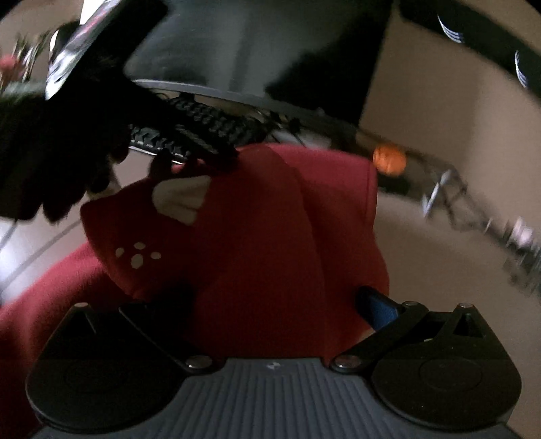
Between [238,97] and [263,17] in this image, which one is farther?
[238,97]

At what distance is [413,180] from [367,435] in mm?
417

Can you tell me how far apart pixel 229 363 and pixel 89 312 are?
57 millimetres

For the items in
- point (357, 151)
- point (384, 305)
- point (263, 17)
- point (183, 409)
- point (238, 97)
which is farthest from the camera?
point (357, 151)

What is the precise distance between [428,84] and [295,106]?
0.230m

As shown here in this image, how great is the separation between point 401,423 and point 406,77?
0.441 metres

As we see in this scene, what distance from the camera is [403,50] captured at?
0.943 feet

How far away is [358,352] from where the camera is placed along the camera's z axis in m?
0.062

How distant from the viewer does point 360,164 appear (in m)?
0.207

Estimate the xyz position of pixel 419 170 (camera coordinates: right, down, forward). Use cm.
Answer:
(23.9, -10.1, 36.9)

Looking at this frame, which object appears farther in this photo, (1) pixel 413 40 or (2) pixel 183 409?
(1) pixel 413 40

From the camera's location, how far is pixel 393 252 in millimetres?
283

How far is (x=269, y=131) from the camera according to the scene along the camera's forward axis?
0.370 metres

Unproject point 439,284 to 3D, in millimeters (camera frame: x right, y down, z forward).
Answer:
(195, 67, 255)

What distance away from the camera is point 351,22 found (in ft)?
0.719

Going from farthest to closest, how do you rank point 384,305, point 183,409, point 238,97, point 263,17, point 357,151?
point 357,151
point 238,97
point 263,17
point 384,305
point 183,409

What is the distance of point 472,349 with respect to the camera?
0.050m

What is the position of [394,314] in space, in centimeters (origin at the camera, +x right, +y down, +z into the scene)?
(4.5, 3.4, 8.7)

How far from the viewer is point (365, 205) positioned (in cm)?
19.2

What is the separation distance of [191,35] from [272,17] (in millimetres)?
139

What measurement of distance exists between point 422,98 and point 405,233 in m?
0.232

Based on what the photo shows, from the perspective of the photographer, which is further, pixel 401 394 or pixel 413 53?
pixel 413 53

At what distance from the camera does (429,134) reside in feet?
1.146
